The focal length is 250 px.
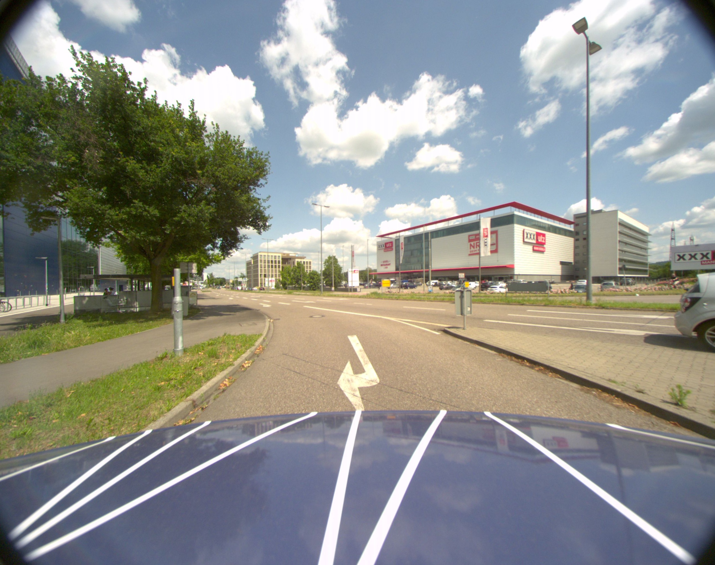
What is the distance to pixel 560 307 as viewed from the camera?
461 inches

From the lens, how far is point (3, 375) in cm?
528

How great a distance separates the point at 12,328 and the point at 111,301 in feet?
15.1

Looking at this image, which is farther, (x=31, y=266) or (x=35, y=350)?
(x=31, y=266)

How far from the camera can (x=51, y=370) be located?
539 centimetres

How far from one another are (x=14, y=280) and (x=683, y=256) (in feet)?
326

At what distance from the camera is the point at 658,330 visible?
7.12 meters

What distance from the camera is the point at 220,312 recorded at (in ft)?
51.1

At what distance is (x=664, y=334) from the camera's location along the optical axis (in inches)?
260

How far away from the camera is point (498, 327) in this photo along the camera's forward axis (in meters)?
8.72

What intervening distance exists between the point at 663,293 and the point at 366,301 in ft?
81.1

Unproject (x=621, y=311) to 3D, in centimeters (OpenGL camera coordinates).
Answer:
(1050, -105, -1002)

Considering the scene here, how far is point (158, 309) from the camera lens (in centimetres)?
1394

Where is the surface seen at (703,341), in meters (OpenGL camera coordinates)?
(6.37, -1.04, -4.64)

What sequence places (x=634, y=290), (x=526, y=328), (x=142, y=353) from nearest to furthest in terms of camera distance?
1. (x=142, y=353)
2. (x=526, y=328)
3. (x=634, y=290)

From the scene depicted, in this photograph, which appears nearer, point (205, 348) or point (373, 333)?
point (205, 348)

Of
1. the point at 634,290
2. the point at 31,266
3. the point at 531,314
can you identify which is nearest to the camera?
the point at 531,314

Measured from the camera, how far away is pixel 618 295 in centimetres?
2171

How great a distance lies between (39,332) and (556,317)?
19808 mm

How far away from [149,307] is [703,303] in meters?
23.9

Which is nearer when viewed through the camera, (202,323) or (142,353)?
(142,353)

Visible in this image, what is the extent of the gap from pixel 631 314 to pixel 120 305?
26500 millimetres

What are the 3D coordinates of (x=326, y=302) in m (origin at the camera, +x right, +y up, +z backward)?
(-2.87, -1.51, -22.06)
